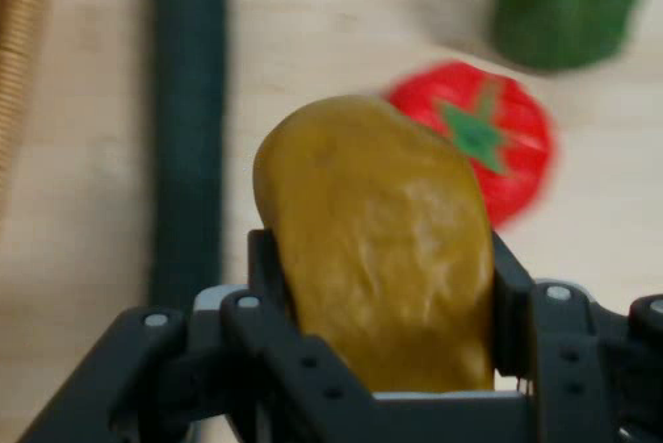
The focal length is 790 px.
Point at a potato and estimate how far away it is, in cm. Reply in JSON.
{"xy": [381, 239], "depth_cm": 16.2}
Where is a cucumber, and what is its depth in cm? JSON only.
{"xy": [184, 100], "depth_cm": 34.6}
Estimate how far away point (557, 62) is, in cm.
36.9
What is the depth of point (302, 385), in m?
0.11
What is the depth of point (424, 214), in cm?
16.4
